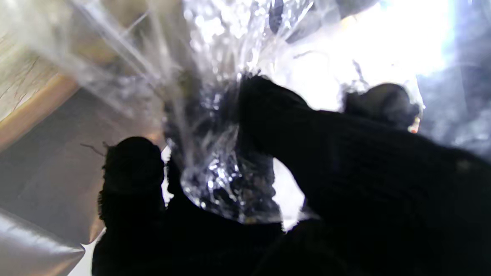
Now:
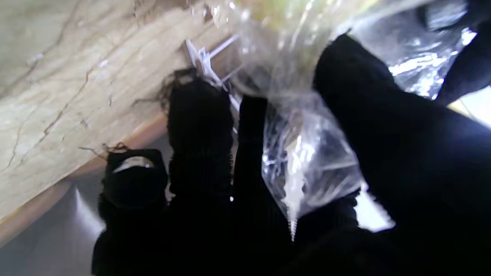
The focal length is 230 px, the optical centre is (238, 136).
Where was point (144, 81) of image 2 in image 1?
[9, 34]
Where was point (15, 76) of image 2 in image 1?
out of view
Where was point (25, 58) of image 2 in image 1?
out of view
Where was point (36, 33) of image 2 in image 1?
out of view
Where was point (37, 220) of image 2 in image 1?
out of view
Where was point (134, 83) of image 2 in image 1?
out of view
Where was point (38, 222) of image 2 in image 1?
out of view
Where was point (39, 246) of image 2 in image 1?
out of view
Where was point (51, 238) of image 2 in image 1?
out of view
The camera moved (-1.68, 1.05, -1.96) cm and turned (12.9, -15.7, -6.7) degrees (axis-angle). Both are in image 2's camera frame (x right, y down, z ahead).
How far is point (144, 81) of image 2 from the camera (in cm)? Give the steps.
In image 1: (9, 34)
Lens distortion: too large to triangulate
Depth by eye ~ 30.5 cm
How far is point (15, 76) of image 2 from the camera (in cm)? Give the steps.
In image 1: out of view, so can't triangulate
Depth by eye ~ 15.2 cm
